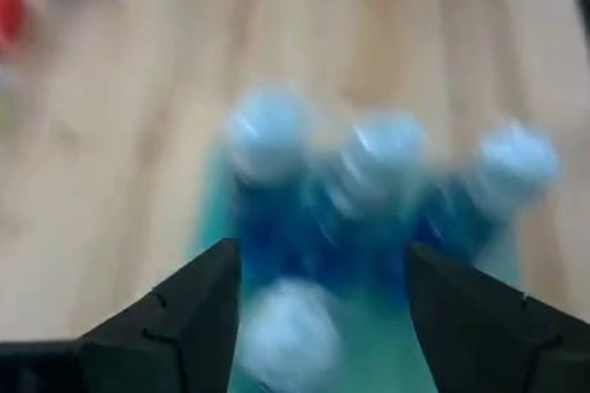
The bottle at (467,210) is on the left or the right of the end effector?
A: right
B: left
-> A
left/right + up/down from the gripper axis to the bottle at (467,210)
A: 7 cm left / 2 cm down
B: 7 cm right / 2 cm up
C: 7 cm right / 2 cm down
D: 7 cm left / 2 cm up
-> C
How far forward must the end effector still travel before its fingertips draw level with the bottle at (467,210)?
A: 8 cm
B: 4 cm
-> A
